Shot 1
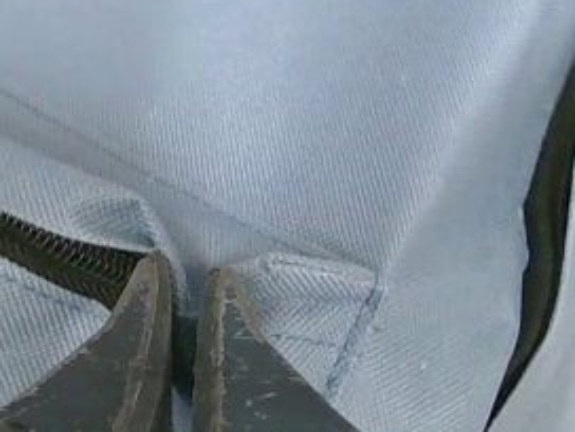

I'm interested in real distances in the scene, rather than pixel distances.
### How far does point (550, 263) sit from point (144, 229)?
About 96 mm

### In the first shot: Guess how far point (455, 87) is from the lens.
About 189 mm

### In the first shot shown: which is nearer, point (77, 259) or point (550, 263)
Point (77, 259)

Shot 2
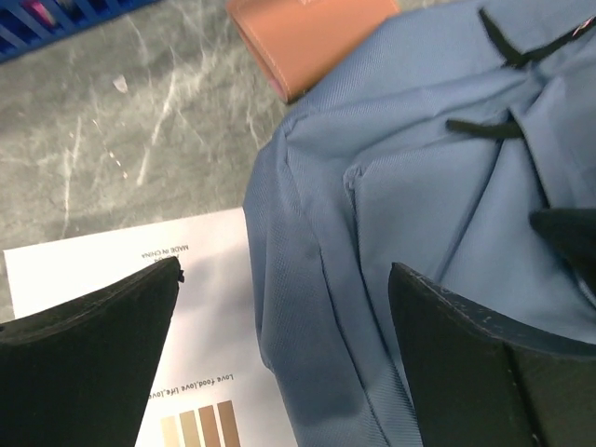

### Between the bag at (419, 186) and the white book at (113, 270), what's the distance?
About 167 mm

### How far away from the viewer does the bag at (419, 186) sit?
About 188 mm

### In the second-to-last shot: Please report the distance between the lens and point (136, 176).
About 175 mm

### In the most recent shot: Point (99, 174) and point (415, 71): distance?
About 208 mm

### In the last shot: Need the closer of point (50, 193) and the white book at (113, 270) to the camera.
The white book at (113, 270)

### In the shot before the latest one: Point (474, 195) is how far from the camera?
About 187 mm

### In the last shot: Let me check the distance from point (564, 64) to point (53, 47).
About 336 mm

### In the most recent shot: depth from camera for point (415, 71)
About 212 mm

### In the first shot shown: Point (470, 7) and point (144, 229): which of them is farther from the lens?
Point (470, 7)

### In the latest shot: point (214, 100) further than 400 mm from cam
No

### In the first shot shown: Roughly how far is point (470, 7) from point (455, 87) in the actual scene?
About 24 mm

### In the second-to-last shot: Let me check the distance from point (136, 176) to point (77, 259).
About 25 mm

